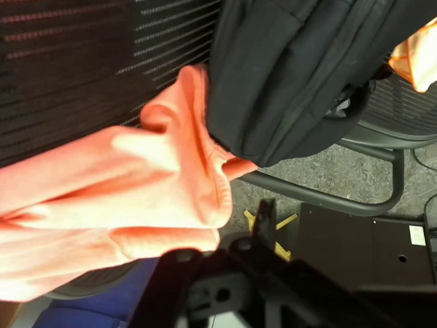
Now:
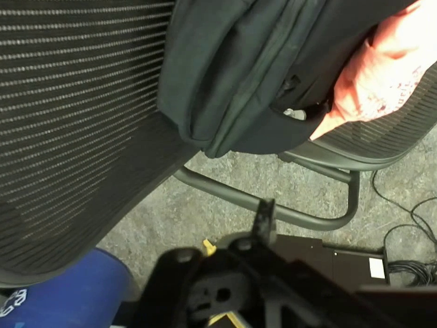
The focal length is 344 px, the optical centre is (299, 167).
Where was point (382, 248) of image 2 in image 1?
[423, 215]
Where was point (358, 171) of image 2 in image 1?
[403, 149]
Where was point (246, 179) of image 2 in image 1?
hidden
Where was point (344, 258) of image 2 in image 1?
[384, 226]
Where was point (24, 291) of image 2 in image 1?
hidden
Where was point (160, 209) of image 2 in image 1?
hidden
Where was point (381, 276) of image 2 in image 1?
[422, 243]
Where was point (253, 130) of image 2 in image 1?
[304, 140]
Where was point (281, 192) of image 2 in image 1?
[318, 164]
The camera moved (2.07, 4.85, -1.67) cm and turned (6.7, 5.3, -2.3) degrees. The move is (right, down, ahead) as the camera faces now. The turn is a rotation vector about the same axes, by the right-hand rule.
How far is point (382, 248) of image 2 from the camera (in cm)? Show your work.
Same point in image 1: (423, 215)
Lens distortion: small
With the camera's turn undone = (423, 215) rotated by (-6.7, -5.3, 2.3) degrees = (388, 259)
Disparity in y = 259 - 248 = 11 px
Pixels from centre = 259 - 167 = 92 px
Depth = (focal length * move down - pixels from centre * move ahead) / disparity = (344 * 4.85 - 92 * (-1.67)) / 11 = (1668.4 - (-153.64)) / 11 = 1822.04 / 11 = 165.6 cm
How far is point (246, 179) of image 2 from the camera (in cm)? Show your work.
Same point in image 1: hidden, so can't triangulate
Depth by eye: about 146.3 cm
